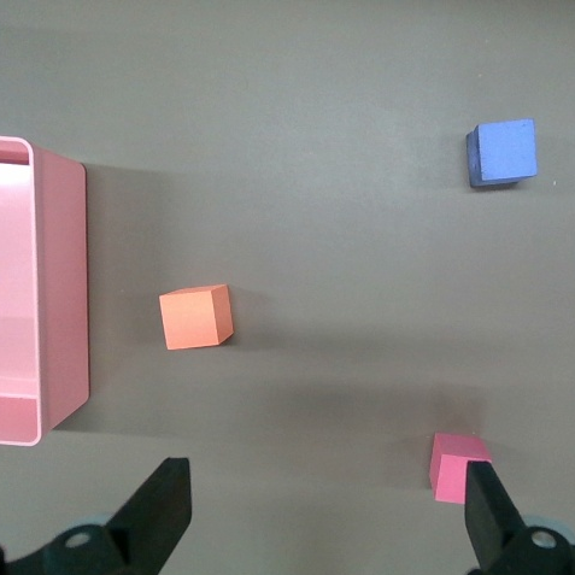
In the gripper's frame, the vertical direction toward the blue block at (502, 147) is up.
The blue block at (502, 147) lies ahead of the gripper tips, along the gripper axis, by 34.2 centimeters.
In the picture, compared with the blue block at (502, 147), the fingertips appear lower.
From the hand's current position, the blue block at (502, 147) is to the right.
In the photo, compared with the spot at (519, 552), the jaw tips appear higher.
